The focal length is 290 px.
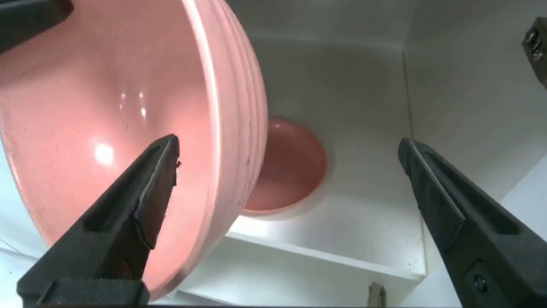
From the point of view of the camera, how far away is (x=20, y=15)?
0.139 metres

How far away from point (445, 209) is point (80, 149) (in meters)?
0.179

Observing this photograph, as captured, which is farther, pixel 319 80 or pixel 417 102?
pixel 319 80

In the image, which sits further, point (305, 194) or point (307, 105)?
point (307, 105)

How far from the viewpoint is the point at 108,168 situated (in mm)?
170

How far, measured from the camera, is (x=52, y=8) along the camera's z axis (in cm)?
14.5

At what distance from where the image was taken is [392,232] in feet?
1.141

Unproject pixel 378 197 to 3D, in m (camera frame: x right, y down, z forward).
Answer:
(0.137, 0.057, 0.386)

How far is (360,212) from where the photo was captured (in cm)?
37.0

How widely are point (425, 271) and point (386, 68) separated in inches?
16.69

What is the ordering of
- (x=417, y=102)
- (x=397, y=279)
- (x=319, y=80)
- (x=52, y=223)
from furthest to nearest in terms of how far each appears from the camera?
(x=319, y=80) → (x=417, y=102) → (x=397, y=279) → (x=52, y=223)

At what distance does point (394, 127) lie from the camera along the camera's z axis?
48.2cm

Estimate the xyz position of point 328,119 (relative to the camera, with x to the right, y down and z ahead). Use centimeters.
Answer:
(9.4, -5.9, 50.5)

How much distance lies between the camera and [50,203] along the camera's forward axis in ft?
0.486

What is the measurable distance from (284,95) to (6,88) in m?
0.440

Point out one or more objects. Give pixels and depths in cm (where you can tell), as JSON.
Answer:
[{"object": "dish", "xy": [288, 166], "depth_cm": 41.7}, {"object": "bowl", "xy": [102, 117]}]

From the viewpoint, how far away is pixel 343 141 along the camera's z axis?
1.529ft

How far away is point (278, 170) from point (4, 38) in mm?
316
